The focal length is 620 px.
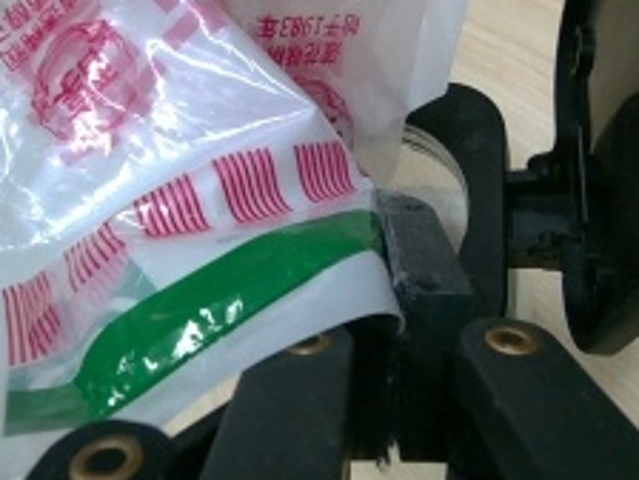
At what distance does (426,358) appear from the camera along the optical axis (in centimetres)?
8.0

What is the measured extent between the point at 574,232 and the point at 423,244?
4.4cm

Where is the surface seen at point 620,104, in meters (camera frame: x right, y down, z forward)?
(0.048, -0.022, 0.099)

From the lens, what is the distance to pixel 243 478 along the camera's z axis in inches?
2.11

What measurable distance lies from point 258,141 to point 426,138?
68 mm

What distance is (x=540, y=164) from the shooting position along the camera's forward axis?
0.133 meters

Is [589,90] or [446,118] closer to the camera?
[589,90]

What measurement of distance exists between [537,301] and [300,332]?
152 millimetres

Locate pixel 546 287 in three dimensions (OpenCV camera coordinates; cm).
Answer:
(7.6, 1.6, 20.8)

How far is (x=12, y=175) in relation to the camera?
0.117m

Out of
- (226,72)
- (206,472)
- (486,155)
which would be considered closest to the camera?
(206,472)

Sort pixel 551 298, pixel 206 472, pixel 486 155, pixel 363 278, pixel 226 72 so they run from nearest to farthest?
pixel 206 472 → pixel 363 278 → pixel 226 72 → pixel 486 155 → pixel 551 298

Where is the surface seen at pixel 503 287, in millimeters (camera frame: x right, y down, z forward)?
(38, 10, 128)

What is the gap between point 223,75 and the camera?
0.106 m

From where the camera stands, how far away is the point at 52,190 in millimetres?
115

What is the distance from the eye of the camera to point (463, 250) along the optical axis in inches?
5.26

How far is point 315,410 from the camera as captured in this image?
62mm

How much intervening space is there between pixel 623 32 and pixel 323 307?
0.216 feet

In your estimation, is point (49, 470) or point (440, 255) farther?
point (440, 255)

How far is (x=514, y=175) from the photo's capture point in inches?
5.43

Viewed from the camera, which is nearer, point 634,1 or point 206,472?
point 206,472

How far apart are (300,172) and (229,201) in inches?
0.45
